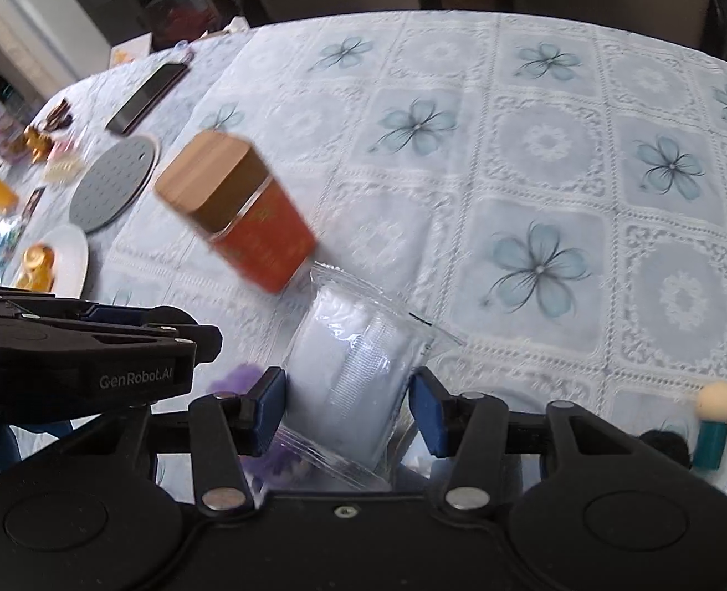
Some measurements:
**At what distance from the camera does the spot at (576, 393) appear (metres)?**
0.247

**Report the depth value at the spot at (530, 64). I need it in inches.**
14.9

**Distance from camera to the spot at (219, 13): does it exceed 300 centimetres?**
No.

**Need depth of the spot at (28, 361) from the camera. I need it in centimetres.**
8.2

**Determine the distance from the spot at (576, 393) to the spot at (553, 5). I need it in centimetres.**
92.8

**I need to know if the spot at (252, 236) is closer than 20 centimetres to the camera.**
No.

